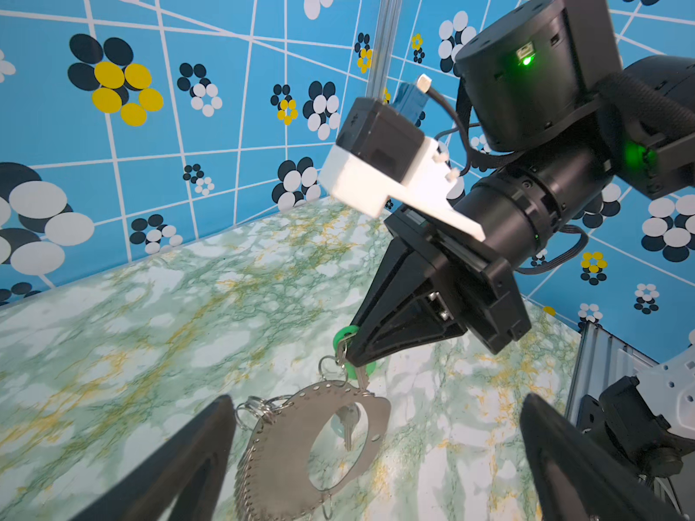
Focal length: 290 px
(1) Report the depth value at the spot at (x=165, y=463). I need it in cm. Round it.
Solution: About 7 centimetres.
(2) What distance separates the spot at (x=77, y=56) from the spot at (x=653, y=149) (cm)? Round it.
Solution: About 61 centimetres.
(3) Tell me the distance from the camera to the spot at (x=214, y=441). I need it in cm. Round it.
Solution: About 9 centimetres.
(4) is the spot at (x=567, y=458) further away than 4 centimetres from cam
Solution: Yes.
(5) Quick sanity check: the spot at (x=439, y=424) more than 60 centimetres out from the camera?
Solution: No.
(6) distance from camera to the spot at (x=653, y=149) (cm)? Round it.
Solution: About 13 centimetres.
